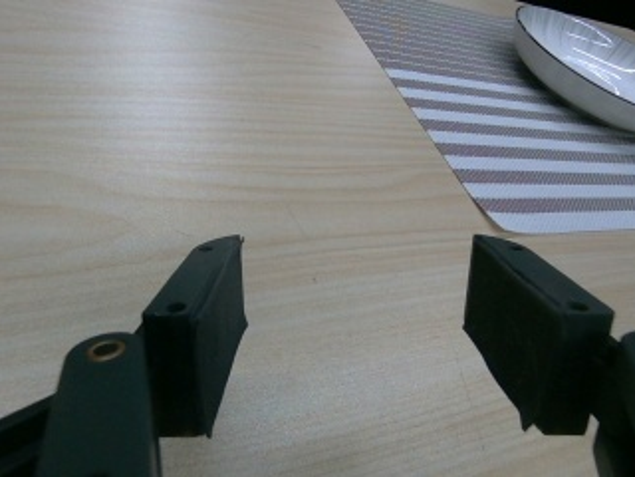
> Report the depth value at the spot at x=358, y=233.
0.180 meters
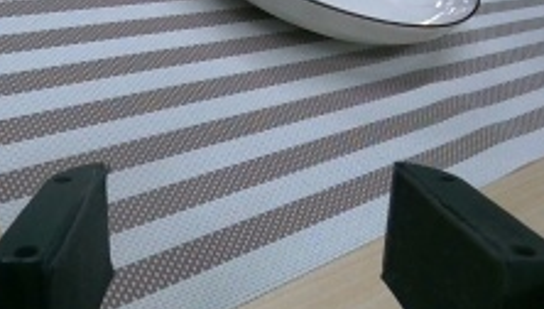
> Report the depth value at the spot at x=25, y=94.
0.184 meters
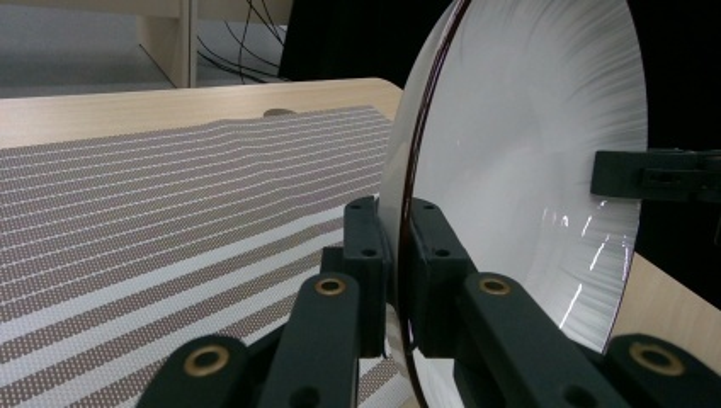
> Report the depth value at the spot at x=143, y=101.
0.366 meters
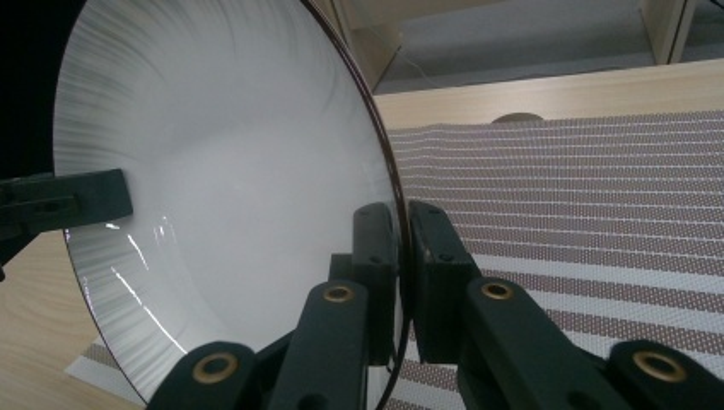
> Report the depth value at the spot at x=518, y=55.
1.753 meters
